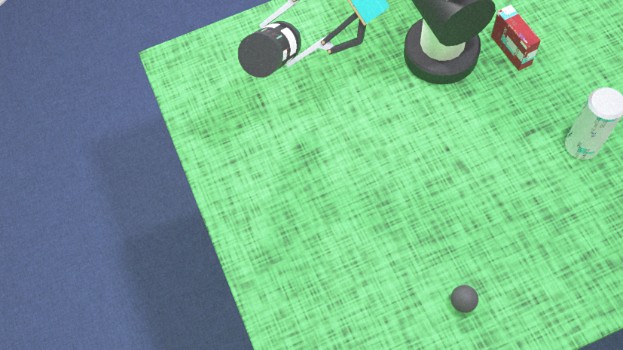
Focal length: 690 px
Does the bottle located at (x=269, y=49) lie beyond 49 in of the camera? no
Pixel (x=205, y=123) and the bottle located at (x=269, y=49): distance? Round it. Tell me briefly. Close to 12 in.
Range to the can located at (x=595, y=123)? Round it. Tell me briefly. 39 in.
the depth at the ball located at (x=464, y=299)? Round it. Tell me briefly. Estimated at 38 in.
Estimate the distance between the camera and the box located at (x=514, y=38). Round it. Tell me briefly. Its depth is about 45 in.
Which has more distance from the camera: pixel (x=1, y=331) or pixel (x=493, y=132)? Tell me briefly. It would be pixel (x=1, y=331).
